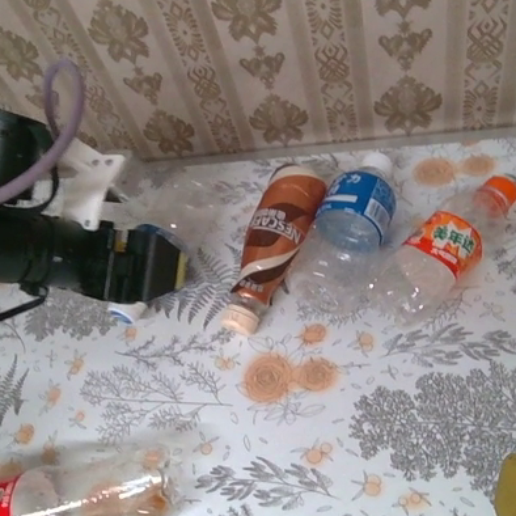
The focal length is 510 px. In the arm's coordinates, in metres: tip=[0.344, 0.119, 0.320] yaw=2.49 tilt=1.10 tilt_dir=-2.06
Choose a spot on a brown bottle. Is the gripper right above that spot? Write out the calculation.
Brown bottle: at (266, 241)
Where the gripper would land: below the picture
Gap right in the picture ≈ -0.047 m
Gap up in the picture ≈ 0.277 m
Picture right, in the arm's axes = (cos(yaw), sin(yaw)) = (cos(2.49), sin(2.49)) = (-0.795, 0.606)
Picture up, in the arm's axes = (-sin(yaw), cos(yaw)) = (-0.606, -0.795)
Move = gap right × picture right + gap up × picture up = -0.047 × (-0.795, 0.606) + 0.277 × (-0.606, -0.795) = (-0.130, -0.249) m
Target = tip + move = (0.344, 0.119) + (-0.130, -0.249) = (0.214, -0.130) m
Distance to move = √((-0.130)² + (-0.249)²) = 0.281 m
Lined up (within 0.02 m)? 0.281 ≥ 0.02, so no
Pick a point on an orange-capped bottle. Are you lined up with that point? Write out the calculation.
Orange-capped bottle: at (443, 241)
Where the gripper would land: below the picture
Gap right in the picture ≈ 0.095 m
Gap up in the picture ≈ 0.237 m
Picture right, in the arm's axes = (cos(yaw), sin(yaw)) = (cos(2.49), sin(2.49)) = (-0.795, 0.606)
Picture up, in the arm's axes = (-sin(yaw), cos(yaw)) = (-0.606, -0.795)
Move = gap right × picture right + gap up × picture up = 0.095 × (-0.795, 0.606) + 0.237 × (-0.606, -0.795) = (-0.219, -0.131) m
Target = tip + move = (0.344, 0.119) + (-0.219, -0.131) = (0.125, -0.012) m
Distance to move = √((-0.219)² + (-0.131)²) = 0.255 m
Lined up (within 0.02 m)? 0.255 ≥ 0.02, so no
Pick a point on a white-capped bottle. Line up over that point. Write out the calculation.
White-capped bottle: at (350, 228)
Where the gripper would land: below the picture
Gap right in the picture ≈ 0.027 m
Gap up in the picture ≈ 0.280 m
Picture right, in the arm's axes = (cos(yaw), sin(yaw)) = (cos(2.49), sin(2.49)) = (-0.795, 0.606)
Picture up, in the arm's axes = (-sin(yaw), cos(yaw)) = (-0.606, -0.795)
Move = gap right × picture right + gap up × picture up = 0.027 × (-0.795, 0.606) + 0.280 × (-0.606, -0.795) = (-0.191, -0.206) m
Target = tip + move = (0.344, 0.119) + (-0.191, -0.206) = (0.153, -0.087) m
Distance to move = √((-0.191)² + (-0.206)²) = 0.281 m
Already lined up (within 0.02 m)? 0.281 ≥ 0.02, so no
